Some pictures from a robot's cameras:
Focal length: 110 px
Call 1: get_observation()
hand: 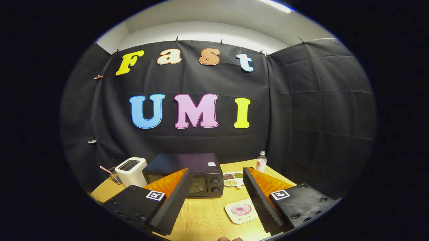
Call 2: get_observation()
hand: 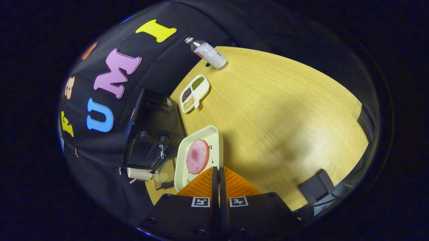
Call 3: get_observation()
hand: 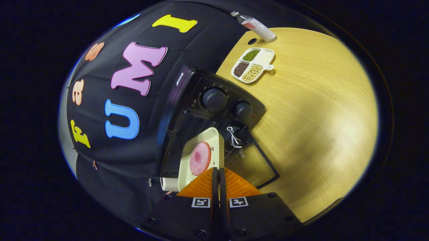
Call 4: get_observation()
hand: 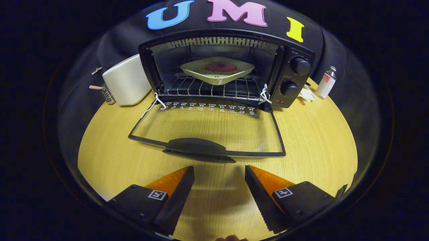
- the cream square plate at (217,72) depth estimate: 7.8 inches
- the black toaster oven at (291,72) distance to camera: 5.5 inches
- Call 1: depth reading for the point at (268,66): 42.9 inches
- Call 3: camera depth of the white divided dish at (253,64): 11.3 inches
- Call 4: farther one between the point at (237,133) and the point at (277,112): the point at (277,112)
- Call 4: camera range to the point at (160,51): 6.2 inches
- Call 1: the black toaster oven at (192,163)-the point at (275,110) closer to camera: the black toaster oven at (192,163)
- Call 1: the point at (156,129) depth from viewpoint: 31.2 inches
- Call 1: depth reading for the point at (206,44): 34.3 inches
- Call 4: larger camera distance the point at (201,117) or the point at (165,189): the point at (201,117)
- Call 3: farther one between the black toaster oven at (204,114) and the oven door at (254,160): the oven door
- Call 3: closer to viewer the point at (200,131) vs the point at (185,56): the point at (200,131)
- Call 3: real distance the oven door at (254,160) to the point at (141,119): 29.1 inches
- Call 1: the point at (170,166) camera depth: 16.1 inches
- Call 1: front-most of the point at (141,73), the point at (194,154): the point at (194,154)
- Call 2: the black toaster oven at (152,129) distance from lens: 10.4 inches
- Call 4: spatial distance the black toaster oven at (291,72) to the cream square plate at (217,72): 5.7 inches
